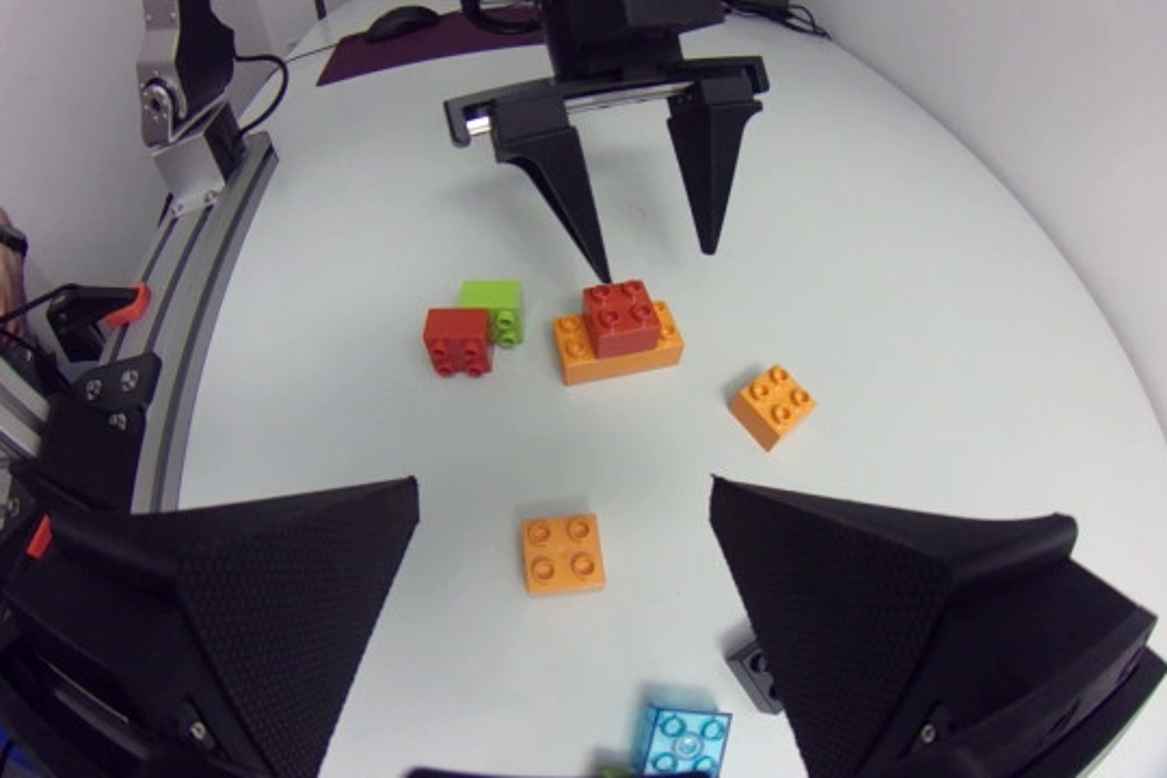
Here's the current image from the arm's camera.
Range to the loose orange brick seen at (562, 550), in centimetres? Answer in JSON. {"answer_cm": 18.9}
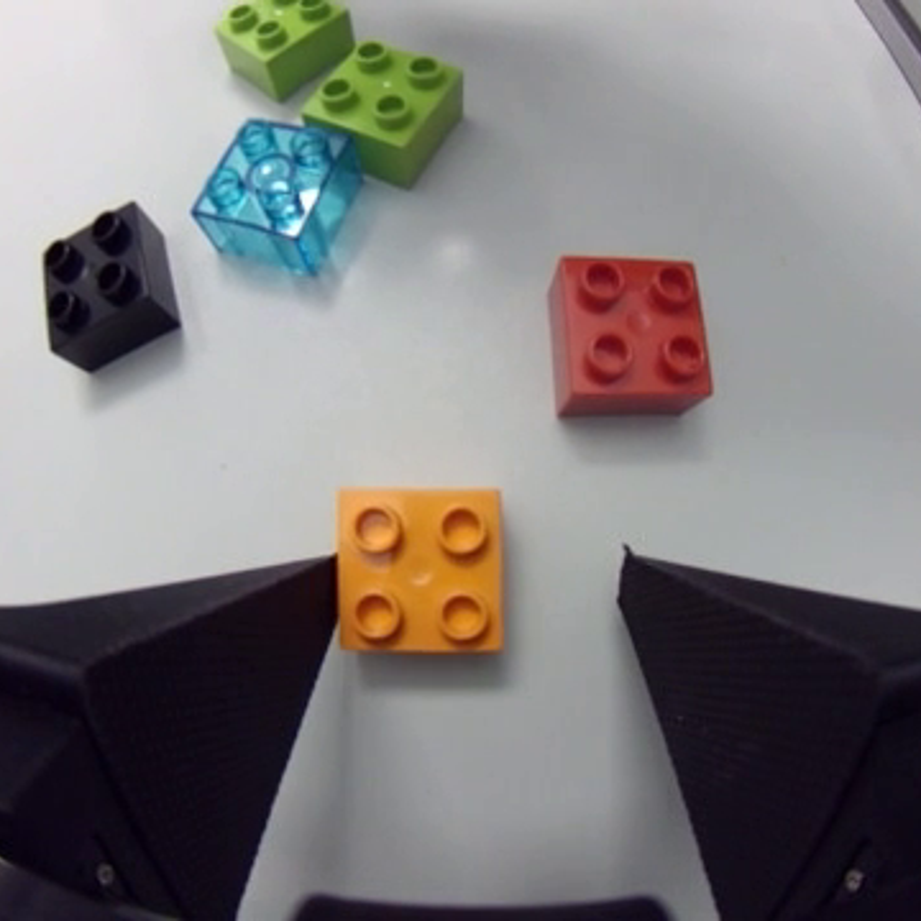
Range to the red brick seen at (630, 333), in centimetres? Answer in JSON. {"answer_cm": 11.8}
